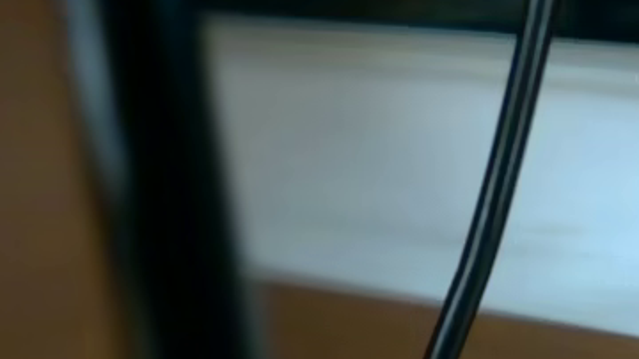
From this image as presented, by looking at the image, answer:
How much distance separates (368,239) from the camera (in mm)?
819

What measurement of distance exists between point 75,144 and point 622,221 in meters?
0.61

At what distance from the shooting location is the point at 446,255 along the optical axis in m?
0.78

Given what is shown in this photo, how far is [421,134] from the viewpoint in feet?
2.22

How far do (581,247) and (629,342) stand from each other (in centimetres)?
16.5

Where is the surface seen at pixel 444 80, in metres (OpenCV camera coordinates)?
(0.138, -0.108, 0.626)

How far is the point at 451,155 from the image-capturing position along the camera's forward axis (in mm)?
677

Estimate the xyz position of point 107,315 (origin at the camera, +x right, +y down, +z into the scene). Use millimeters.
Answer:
(-250, 164, 724)

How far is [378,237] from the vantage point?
808mm

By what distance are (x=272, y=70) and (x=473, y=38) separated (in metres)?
0.24

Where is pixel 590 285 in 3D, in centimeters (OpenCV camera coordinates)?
(35.3, 13.7, 70.2)

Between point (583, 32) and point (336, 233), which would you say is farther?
point (336, 233)

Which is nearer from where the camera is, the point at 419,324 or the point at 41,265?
the point at 41,265

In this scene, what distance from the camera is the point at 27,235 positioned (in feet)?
2.00

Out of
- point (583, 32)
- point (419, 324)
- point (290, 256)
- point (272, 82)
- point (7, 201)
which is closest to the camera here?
point (583, 32)

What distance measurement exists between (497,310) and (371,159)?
0.29 metres

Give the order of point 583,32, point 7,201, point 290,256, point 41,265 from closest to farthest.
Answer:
point 583,32, point 7,201, point 41,265, point 290,256

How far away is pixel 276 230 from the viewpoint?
89.1 cm

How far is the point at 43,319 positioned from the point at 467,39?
1.737 ft

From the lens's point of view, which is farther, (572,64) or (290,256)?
(290,256)

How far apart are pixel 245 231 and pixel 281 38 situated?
34.8 cm

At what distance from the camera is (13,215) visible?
23.36 inches

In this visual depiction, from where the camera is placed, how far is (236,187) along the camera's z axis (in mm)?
867
